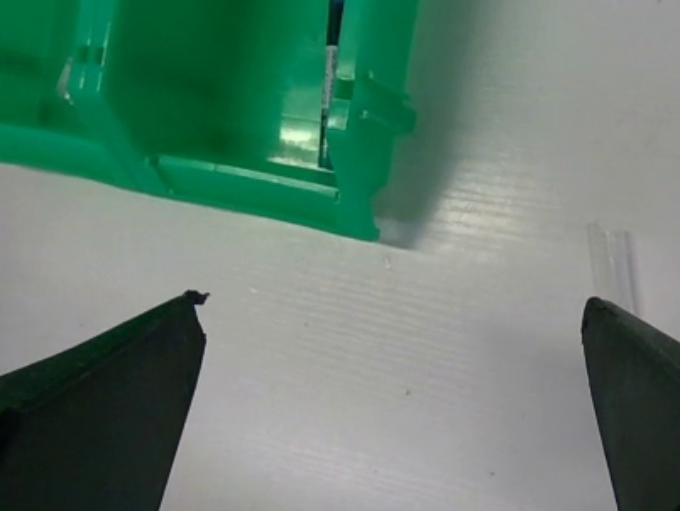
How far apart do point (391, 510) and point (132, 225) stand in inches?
7.83

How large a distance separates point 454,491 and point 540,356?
0.238 feet

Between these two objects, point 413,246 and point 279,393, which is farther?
point 279,393

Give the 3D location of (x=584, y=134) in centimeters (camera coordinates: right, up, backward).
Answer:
(10.5, 5.2, -27.4)

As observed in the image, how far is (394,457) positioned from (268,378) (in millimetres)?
74

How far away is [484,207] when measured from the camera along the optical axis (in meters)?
0.29

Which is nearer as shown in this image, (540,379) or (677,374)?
(677,374)

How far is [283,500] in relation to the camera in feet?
1.08

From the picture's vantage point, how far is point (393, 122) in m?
0.27

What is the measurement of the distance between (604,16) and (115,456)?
0.26 meters

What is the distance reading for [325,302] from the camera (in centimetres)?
32.3

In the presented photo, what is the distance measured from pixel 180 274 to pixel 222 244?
0.097 feet

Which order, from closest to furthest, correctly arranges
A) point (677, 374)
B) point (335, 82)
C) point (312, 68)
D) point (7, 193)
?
point (677, 374)
point (335, 82)
point (312, 68)
point (7, 193)

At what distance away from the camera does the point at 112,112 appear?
0.28 m

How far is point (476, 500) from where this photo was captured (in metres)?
0.29

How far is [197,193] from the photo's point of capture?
312 mm

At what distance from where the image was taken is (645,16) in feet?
0.87

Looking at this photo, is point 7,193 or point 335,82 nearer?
point 335,82

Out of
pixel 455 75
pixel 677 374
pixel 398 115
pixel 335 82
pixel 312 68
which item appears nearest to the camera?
pixel 677 374

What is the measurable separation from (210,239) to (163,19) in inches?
4.31

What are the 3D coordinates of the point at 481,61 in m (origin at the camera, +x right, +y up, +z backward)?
(0.064, 0.088, -0.293)

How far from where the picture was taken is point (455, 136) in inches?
11.71

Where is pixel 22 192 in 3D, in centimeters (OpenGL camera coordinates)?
(-18.2, 3.7, -40.2)
